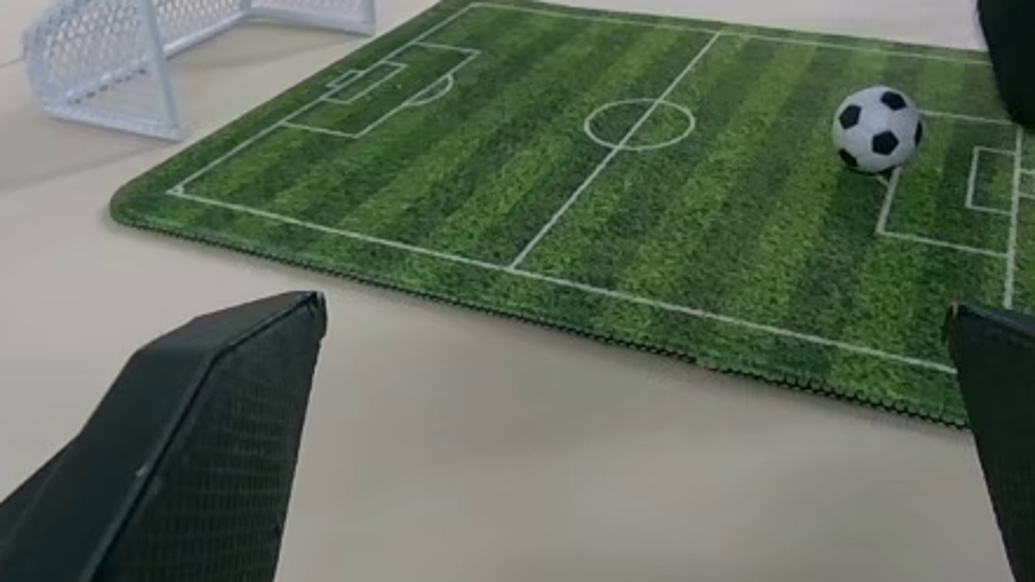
**From the camera's view, which side of the goal should I push, left or right, to slide it away from the ball?**
Right

**Which of the ball or the goal would come nearer the other if slid rightward in the camera's view?**
The goal

**If both were identical tools, which would look larger to this wrist camera, the ball or the goal?**
The ball

**Does `assert z(the goal) <= z(the ball)` pass, with z the distance along the camera's optical axis?**
No

